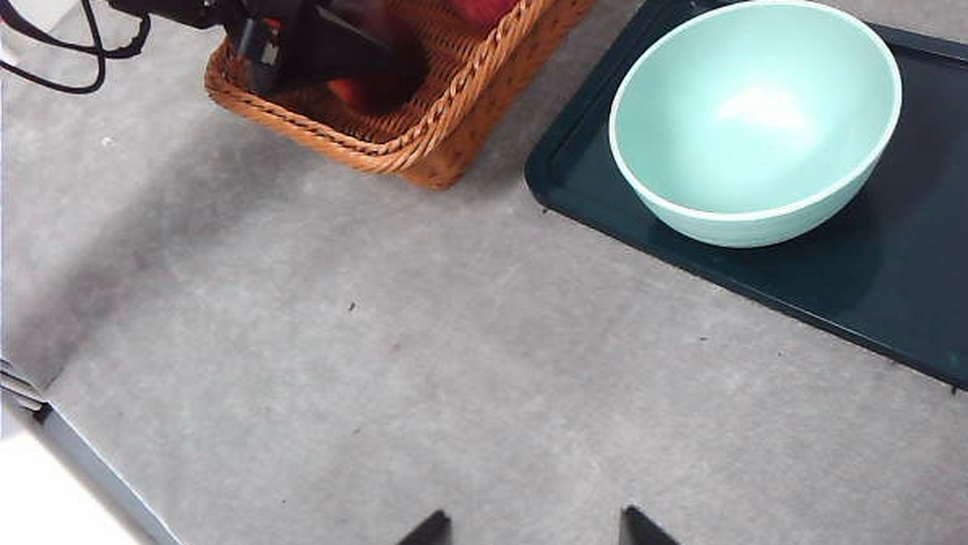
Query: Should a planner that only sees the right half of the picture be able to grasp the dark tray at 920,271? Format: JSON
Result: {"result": "yes"}
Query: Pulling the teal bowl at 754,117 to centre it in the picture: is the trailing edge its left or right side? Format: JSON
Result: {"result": "right"}
